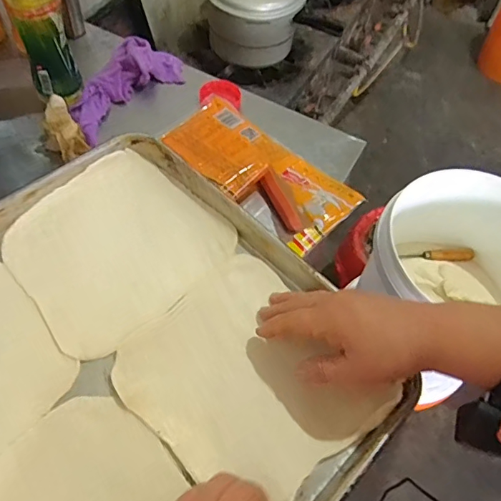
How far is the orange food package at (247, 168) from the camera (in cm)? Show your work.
Edge pixels: (193, 114), (333, 230)
Actual size ≈ 25.1 cm
Apparent size = √((333 - 193)² + (230 - 114)²) = 182 px
Focal length ≈ 480 px
Distance from the camera = focal length · actual size / apparent size = 480 · 25.1 / 182 = 66.2 cm
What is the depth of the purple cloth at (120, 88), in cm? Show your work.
Edge pixels: (75, 121), (170, 53)
Actual size ≈ 18.4 cm
Apparent size = √((170 - 75)² + (121 - 53)²) = 117 px
Distance from the camera = focal length · actual size / apparent size = 480 · 18.4 / 117 = 75.5 cm
